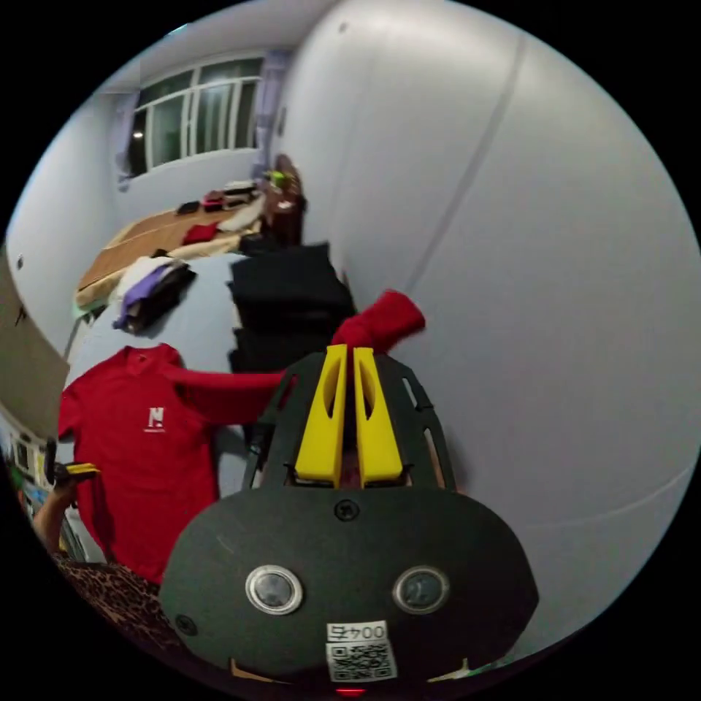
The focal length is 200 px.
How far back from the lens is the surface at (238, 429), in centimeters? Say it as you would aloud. forty-five centimetres
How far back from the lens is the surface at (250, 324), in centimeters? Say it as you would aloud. forty-three centimetres
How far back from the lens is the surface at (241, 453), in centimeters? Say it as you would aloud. forty-two centimetres
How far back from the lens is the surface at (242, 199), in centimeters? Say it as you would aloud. one hundred sixty-six centimetres
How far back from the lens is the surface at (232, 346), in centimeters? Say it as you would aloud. fifty-six centimetres
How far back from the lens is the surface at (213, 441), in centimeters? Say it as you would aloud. forty-one centimetres
